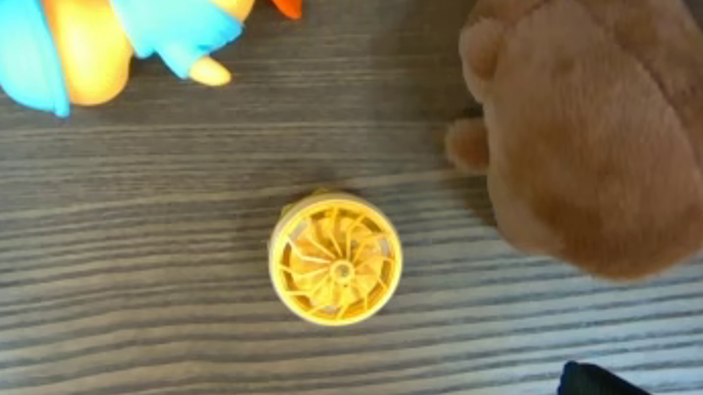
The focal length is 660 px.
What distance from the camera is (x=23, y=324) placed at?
0.863 ft

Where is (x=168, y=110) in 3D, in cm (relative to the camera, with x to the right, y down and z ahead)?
(-7.5, -3.5, 26.0)

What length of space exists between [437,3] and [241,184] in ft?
0.356

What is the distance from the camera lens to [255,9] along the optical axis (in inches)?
10.24

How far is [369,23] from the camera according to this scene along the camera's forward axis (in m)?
0.270

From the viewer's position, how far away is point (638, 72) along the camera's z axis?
0.202m

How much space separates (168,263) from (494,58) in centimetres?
15.0

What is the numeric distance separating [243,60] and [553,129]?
0.119 m

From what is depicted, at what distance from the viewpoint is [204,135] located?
26.4 cm

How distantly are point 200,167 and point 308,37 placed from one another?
6.9 centimetres

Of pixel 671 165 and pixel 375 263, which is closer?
pixel 671 165

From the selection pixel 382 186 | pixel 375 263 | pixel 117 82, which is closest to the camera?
pixel 117 82

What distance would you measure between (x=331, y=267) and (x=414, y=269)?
4.9cm

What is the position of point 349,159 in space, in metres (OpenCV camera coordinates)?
(-0.002, -0.016, 0.277)

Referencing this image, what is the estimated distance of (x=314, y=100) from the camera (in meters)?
0.271

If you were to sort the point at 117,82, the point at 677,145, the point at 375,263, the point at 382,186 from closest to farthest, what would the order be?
the point at 677,145 → the point at 117,82 → the point at 375,263 → the point at 382,186

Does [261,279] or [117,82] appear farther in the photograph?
[261,279]

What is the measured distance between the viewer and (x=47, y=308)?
264 millimetres

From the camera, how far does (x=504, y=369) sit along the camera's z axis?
304 mm

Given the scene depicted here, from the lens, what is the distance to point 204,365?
28.0 cm

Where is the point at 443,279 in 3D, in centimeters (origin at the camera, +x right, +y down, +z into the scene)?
(3.7, 3.4, 29.3)

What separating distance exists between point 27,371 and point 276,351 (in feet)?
0.349

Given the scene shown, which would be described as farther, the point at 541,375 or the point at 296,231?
the point at 541,375
